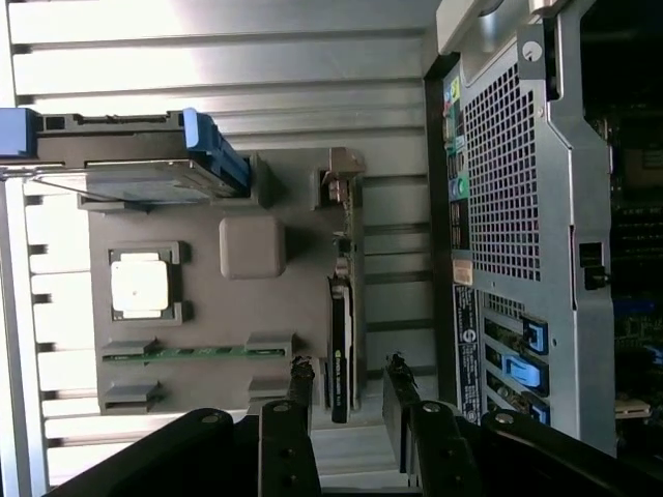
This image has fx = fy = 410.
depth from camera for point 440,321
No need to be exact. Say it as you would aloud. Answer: three hundred twenty-five millimetres
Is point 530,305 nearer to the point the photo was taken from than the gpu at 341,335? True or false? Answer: true
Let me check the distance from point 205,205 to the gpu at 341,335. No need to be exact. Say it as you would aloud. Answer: one hundred fifty-five millimetres
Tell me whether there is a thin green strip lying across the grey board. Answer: Yes, there is.
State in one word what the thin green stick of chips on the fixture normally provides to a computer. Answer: Memory
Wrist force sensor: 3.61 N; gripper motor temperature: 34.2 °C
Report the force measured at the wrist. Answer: The wrist force sensor reads 3.61 N.
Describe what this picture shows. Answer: A two-fingered gripper reaches over a grey fixture holding computer parts on a slatted metal surface, with an open computer case to the right.
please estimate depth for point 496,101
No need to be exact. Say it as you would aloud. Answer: two hundred twenty-nine millimetres
